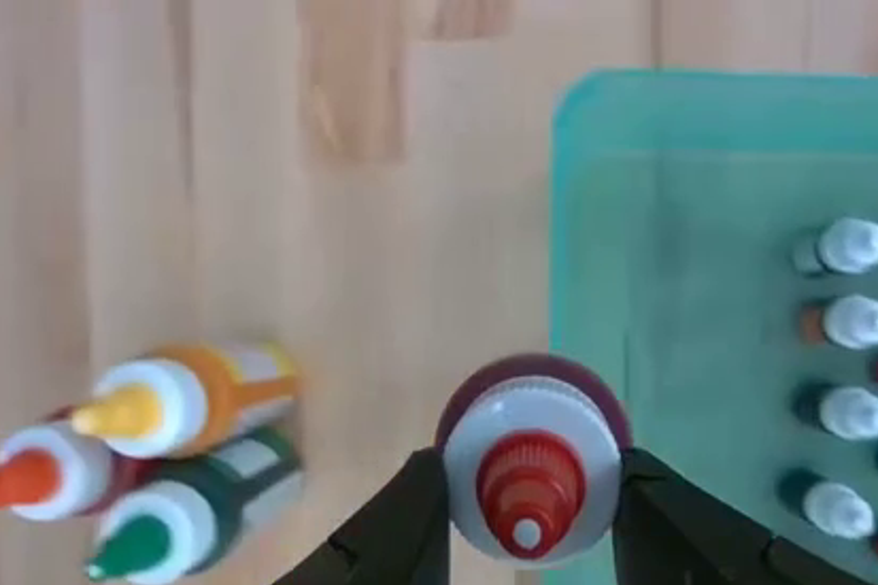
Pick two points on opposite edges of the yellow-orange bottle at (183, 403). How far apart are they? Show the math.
Actual size: about 3.3 cm
Edges: (183, 345), (183, 454)
Apparent size = 454 - 345 = 109 px
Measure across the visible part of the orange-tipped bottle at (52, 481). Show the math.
Actual size: about 2.8 cm
Edges: (45, 520), (65, 422)
Apparent size = sqrt((65 - 45)^2 + (520 - 422)^2) = 100 px
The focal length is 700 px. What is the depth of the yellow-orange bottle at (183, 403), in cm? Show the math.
Depth = focal length * actual size / apparent size = 700 * 3.3 / 109 = 21.2 cm
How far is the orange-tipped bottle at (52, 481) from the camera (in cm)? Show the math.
Depth = focal length * actual size / apparent size = 700 * 2.8 / 100 = 19.6 cm
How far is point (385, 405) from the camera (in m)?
0.284
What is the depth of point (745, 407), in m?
0.278
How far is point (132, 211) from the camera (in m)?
0.284
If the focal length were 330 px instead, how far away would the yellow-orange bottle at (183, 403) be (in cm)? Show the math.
Depth = focal length * actual size / apparent size = 330 * 3.3 / 109 = 10.0 cm
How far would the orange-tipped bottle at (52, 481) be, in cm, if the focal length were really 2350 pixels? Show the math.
Depth = focal length * actual size / apparent size = 2350 * 2.8 / 100 = 65.8 cm
